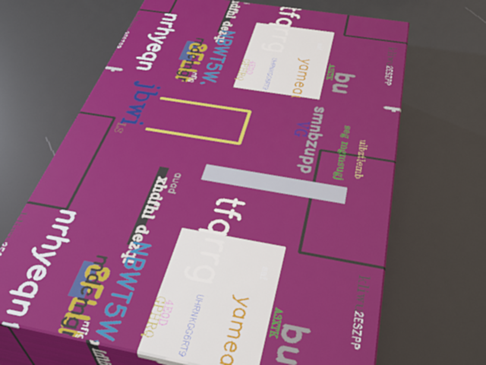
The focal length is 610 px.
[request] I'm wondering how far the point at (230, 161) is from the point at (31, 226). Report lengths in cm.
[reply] 9.2 cm
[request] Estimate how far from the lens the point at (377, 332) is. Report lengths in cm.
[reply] 22.8 cm
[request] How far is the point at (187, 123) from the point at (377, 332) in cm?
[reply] 13.6 cm
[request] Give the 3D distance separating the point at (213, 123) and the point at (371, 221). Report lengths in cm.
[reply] 9.2 cm
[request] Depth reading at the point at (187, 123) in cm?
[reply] 30.0 cm
